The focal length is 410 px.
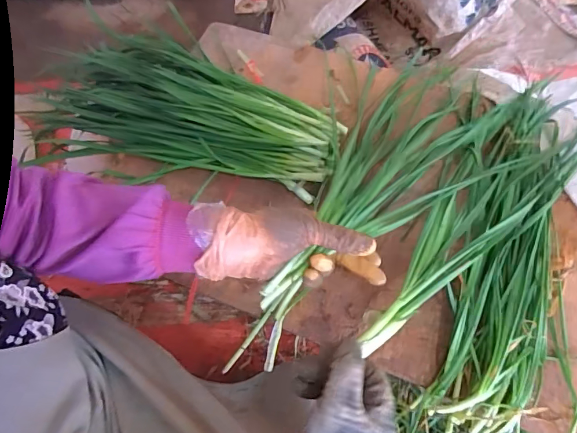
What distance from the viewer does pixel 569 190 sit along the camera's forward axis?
1.684 ft

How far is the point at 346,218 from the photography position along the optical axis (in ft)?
1.335

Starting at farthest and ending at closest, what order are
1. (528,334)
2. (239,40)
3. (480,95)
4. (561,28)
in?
(561,28)
(239,40)
(480,95)
(528,334)

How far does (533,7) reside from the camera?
1122 mm

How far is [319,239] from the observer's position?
1.193ft

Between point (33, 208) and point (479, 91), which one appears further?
point (479, 91)

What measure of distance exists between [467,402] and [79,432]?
13.78 inches

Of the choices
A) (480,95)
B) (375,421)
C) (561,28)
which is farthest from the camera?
(561,28)

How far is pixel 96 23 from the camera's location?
116.3 centimetres

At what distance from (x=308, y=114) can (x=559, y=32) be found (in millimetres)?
965

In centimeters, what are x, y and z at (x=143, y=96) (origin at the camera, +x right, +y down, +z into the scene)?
(-19.9, -16.4, 56.9)

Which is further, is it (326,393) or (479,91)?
(479,91)

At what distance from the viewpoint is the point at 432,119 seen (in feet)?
1.825

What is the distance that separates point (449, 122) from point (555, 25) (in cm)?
82.7

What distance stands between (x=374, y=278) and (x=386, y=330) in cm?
6.3

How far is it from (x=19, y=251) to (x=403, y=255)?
39.5cm

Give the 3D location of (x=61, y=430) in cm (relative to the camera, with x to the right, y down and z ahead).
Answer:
(-16.6, 15.6, 30.2)

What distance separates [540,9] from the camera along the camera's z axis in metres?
1.126

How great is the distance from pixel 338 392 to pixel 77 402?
19.9 centimetres

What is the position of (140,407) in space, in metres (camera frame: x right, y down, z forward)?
(-0.128, 0.166, 0.360)

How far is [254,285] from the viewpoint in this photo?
0.483 metres

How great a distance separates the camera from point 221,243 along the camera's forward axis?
34.9 cm

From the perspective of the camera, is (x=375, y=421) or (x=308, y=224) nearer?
(x=375, y=421)
